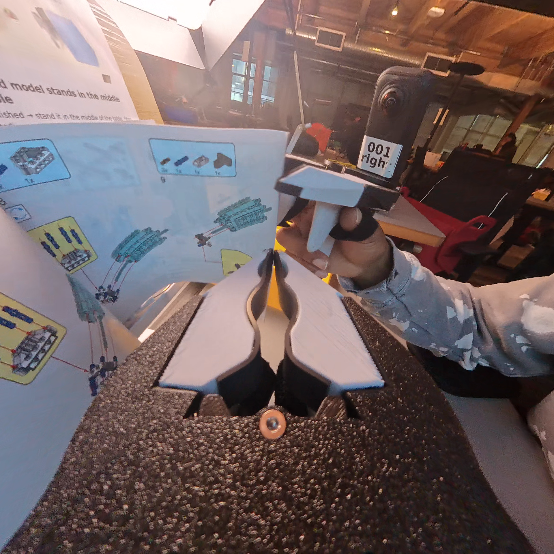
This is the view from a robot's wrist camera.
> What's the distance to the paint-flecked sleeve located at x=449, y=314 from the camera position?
33.0 centimetres
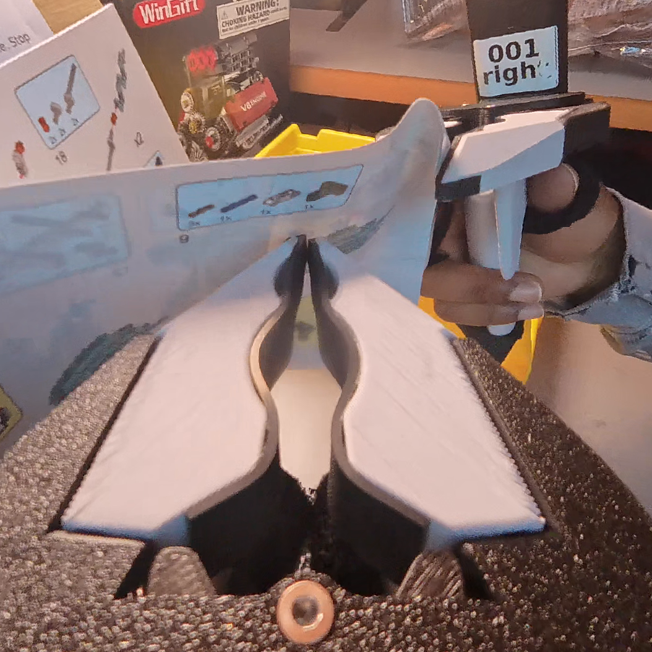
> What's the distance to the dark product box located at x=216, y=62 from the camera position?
46.6 centimetres
